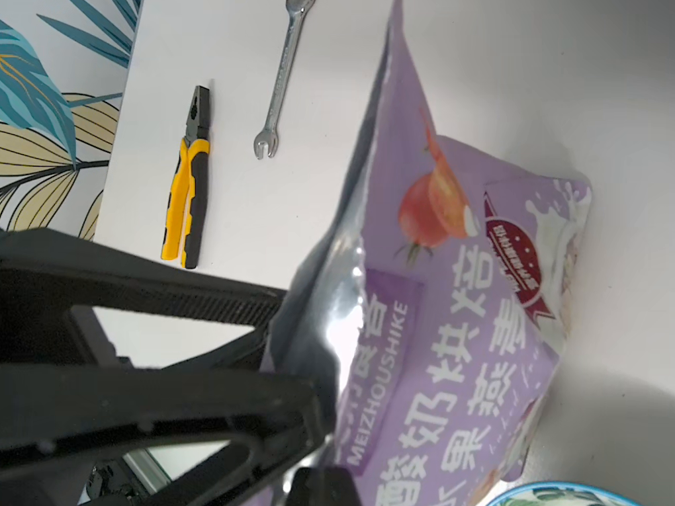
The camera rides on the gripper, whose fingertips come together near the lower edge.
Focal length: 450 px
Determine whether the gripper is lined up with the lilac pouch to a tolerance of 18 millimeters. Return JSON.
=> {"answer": false}
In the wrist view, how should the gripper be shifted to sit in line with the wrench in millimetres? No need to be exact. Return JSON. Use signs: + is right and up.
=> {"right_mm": -23, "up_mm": 83}
